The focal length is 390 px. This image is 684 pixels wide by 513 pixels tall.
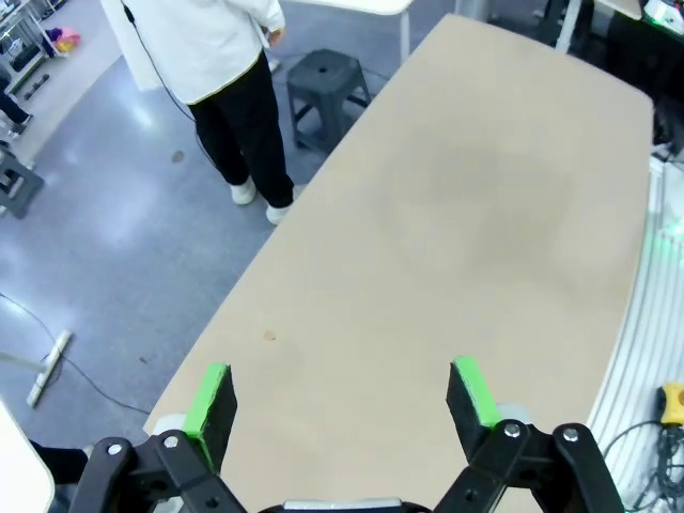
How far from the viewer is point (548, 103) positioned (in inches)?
28.17

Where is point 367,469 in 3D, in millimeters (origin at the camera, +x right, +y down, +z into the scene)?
(37, 290, 493)

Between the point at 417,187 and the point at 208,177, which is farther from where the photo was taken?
the point at 208,177

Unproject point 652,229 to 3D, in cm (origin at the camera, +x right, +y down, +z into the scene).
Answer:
(74.0, -8.1, 71.0)

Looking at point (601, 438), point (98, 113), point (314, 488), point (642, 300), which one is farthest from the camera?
point (98, 113)

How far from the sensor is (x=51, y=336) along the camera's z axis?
1.66m

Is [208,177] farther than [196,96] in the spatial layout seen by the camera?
Yes

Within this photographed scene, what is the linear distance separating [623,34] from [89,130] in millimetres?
3409

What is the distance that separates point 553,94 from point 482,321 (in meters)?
0.56

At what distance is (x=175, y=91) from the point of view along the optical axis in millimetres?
1043

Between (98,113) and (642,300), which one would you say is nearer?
(642,300)

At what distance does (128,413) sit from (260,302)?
4.283ft

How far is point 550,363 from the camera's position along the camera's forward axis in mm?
514

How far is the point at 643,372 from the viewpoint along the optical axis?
59.7cm

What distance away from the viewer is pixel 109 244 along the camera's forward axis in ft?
6.02

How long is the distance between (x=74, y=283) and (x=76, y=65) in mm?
2531

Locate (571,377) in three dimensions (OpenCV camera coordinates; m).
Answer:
(0.349, 0.174, 0.500)

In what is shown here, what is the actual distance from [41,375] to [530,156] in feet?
7.33

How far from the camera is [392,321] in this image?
575mm

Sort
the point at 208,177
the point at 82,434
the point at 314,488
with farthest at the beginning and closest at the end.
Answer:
the point at 208,177
the point at 82,434
the point at 314,488

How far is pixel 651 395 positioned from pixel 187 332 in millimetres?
1635

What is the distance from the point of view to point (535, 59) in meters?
0.78

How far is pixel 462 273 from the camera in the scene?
0.59m
